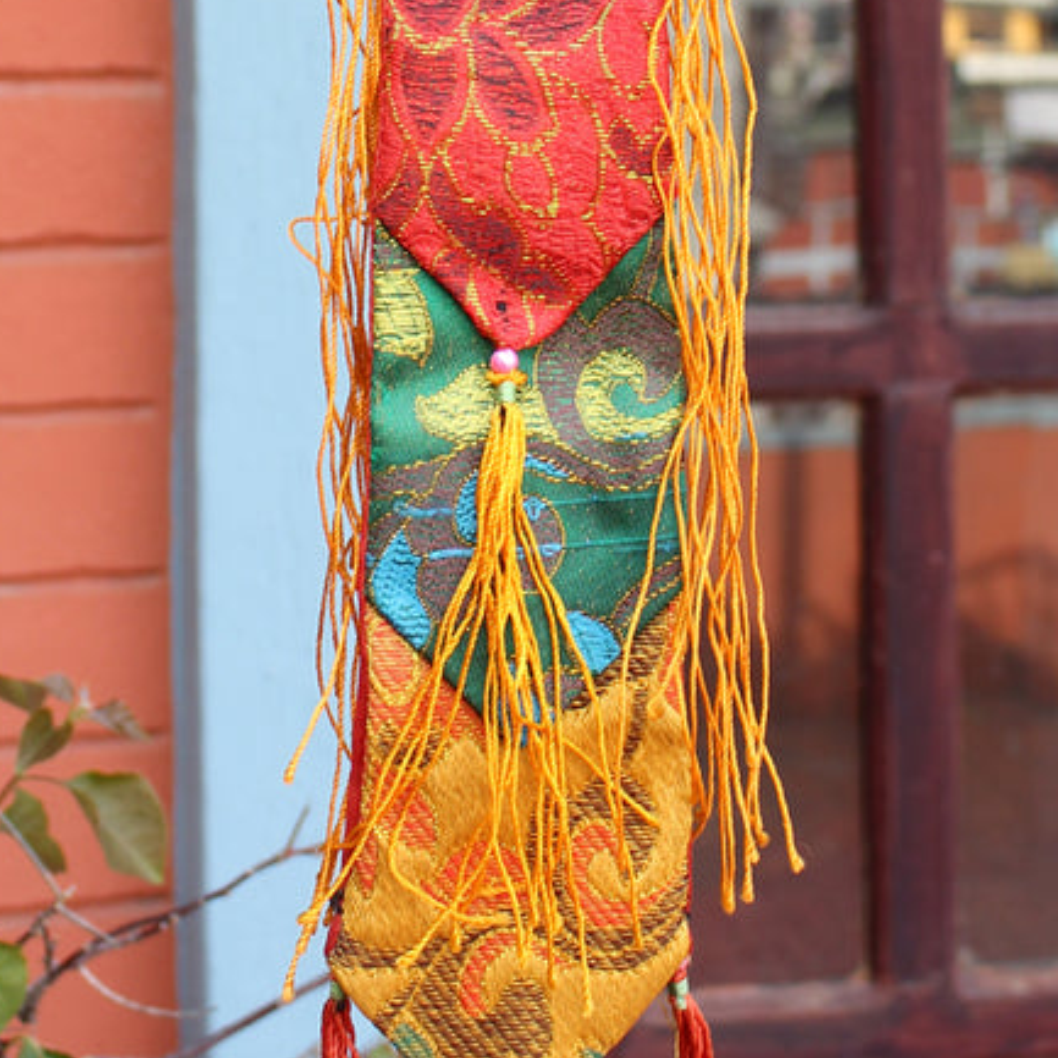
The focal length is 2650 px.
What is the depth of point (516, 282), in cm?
81.9
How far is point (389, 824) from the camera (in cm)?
82.0
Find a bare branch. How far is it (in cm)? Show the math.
Position in the image: (155, 927)
Opposite edges: (20, 1010), (318, 846)
Span in pixels = √((318 - 20)² + (1010 - 846)²) = 340 px
Physical span ≈ 12.8 cm
Depth = focal length · physical span / span in pixels = 2650 · 12.8 / 340 = 99.8 cm
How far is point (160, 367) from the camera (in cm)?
119.2
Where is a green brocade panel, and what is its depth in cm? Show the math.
Position in the image: (568, 453)
Opposite edges: (480, 707), (651, 233)
Span in pixels = √((651 - 480)² + (707 - 233)²) = 504 px
Physical span ≈ 15.6 cm
Depth = focal length · physical span / span in pixels = 2650 · 15.6 / 504 = 82.0 cm
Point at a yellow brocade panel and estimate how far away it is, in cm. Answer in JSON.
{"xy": [482, 968], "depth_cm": 82.1}
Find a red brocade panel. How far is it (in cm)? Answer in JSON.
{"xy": [521, 103], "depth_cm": 80.8}
